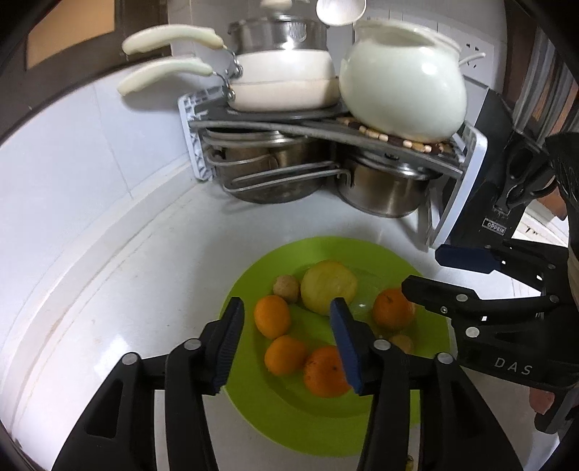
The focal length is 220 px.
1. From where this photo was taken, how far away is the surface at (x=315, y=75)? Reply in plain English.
Maybe 21.2 centimetres.
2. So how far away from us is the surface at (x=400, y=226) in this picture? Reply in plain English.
Roughly 29.0 centimetres from the viewpoint.
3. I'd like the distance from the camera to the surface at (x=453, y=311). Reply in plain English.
9.0 centimetres or so.
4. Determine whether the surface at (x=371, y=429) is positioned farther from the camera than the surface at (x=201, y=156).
nope
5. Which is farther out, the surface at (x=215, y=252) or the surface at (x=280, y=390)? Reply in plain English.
The surface at (x=215, y=252) is the farther one.
